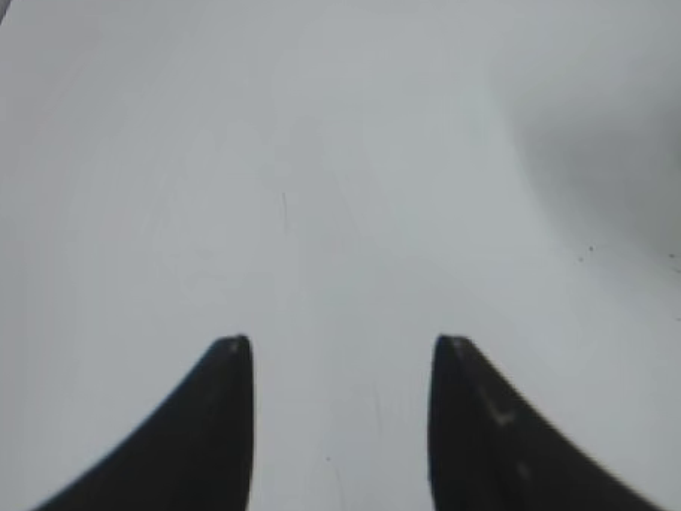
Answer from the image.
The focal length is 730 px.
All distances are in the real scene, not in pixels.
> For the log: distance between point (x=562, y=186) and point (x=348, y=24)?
0.236 m
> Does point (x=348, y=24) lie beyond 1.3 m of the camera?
nope
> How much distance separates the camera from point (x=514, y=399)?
0.099 m
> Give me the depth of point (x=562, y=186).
0.479 m
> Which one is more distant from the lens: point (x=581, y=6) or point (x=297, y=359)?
point (x=581, y=6)
